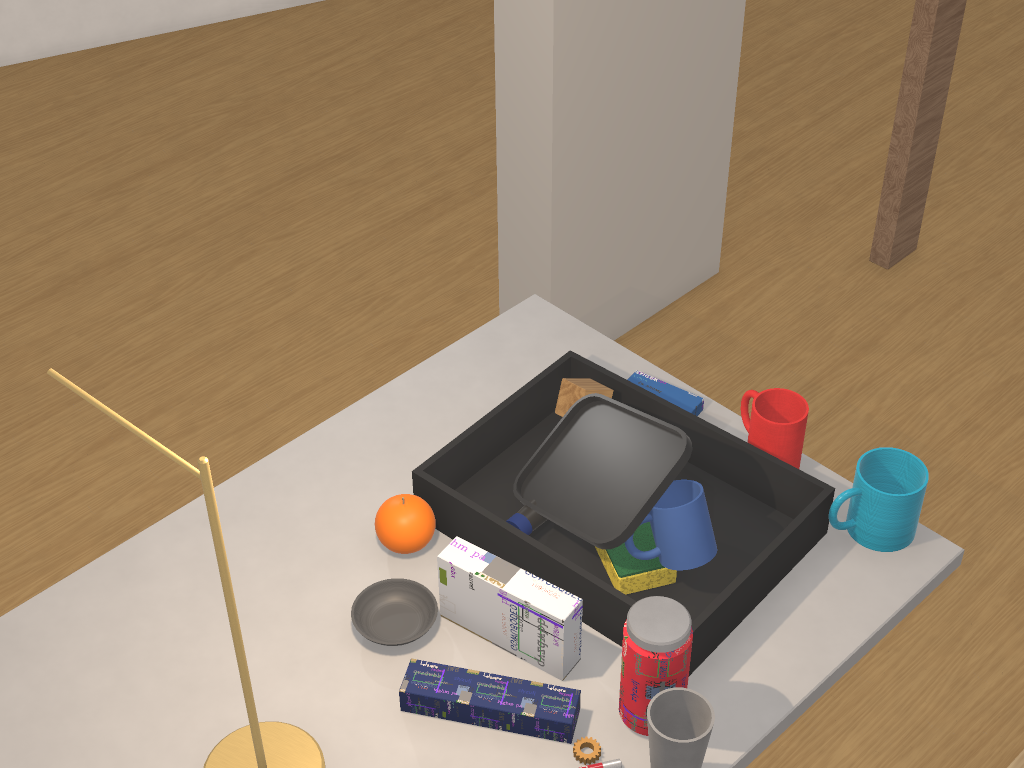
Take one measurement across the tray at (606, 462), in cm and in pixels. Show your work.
Real size ~ 16.7 cm
Opposite edges: (559, 525), (644, 413)
Size in the image = sqrt((644 - 559)**2 + (525 - 413)**2) = 141 px
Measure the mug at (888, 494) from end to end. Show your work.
Real size ~ 12.2 cm
Opposite edges: (859, 543), (912, 455)
Size in the image = sqrt((912 - 859)**2 + (543 - 455)**2) = 103 px
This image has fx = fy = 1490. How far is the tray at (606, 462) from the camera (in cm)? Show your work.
Distance from the camera = focal length * real size / size in the image = 1490 * 16.7 / 141 = 176.5 cm
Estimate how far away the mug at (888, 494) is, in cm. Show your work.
Distance from the camera = focal length * real size / size in the image = 1490 * 12.2 / 103 = 176.5 cm
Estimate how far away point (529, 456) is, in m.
1.90
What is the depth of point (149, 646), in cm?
167.5
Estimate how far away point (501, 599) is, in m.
1.61
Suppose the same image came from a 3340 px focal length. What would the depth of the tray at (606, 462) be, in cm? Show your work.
Distance from the camera = focal length * real size / size in the image = 3340 * 16.7 / 141 = 395.6 cm
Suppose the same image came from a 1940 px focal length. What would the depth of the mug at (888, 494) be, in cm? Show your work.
Distance from the camera = focal length * real size / size in the image = 1940 * 12.2 / 103 = 229.8 cm
